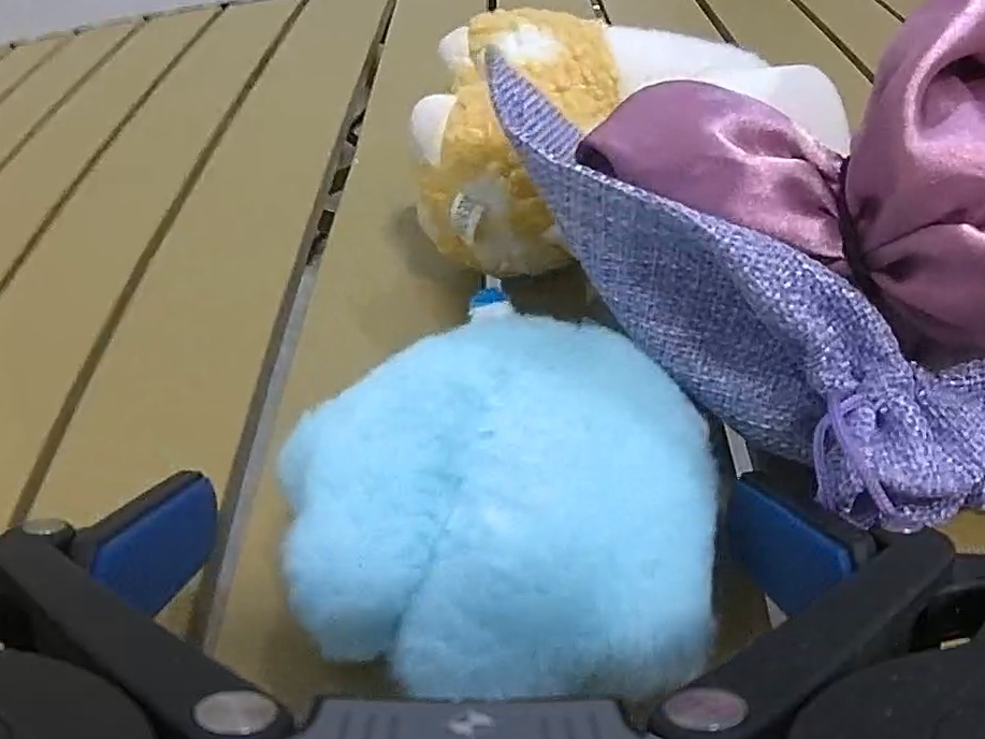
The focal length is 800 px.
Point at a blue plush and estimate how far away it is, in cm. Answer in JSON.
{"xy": [501, 511], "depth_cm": 12.3}
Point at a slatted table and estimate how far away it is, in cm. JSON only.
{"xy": [28, 254], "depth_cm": 27.3}
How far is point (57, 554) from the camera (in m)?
0.085
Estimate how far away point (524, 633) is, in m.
0.117
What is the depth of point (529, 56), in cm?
23.4
